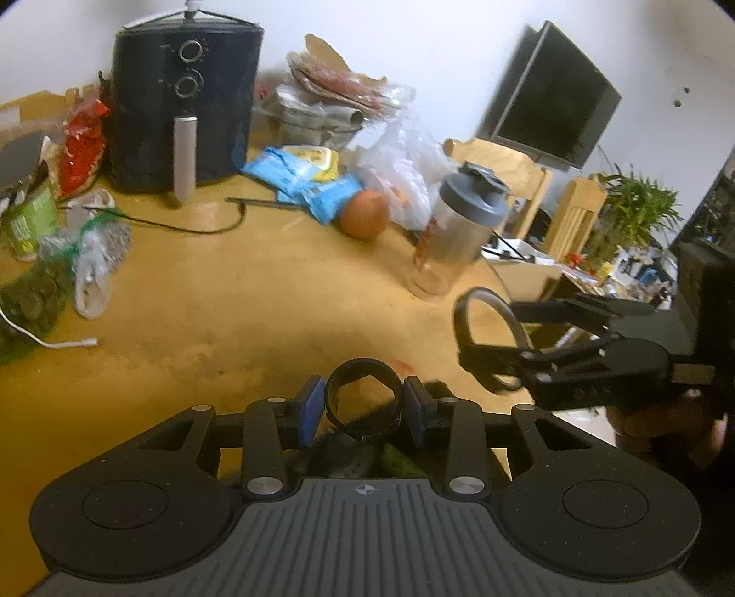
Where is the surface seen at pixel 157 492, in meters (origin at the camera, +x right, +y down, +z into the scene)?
(-0.044, 0.034, 0.057)

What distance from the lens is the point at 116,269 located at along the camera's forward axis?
0.278 meters

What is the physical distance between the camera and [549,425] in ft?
0.286

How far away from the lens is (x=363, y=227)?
404mm

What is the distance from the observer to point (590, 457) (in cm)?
6.7

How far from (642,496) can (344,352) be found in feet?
0.942

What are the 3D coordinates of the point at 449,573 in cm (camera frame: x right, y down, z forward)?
(1.3, 3.8, 4.3)

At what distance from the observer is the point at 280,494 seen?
64 mm

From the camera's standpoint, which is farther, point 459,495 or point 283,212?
point 283,212

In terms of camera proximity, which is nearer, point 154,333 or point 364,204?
point 154,333

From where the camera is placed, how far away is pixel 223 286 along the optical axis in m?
0.316

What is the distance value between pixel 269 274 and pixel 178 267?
96mm

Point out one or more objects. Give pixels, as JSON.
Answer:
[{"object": "small black ring", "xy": [362, 401]}]

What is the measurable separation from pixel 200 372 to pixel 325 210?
252mm

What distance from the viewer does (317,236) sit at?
40.5cm

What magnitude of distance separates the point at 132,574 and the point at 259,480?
0.117 feet

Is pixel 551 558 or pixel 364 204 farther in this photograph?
pixel 364 204

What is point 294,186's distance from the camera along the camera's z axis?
0.415 metres
